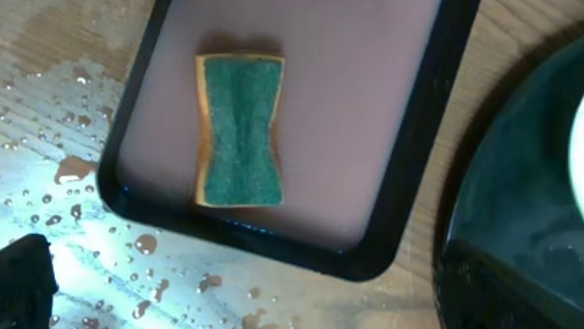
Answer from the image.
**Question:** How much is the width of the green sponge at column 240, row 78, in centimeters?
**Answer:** The green sponge at column 240, row 78: about 4.5 cm.

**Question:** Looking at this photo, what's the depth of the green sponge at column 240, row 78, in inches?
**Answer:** Approximately 11.0 in.

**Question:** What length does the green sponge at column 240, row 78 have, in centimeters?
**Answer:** 9.0 cm end to end.

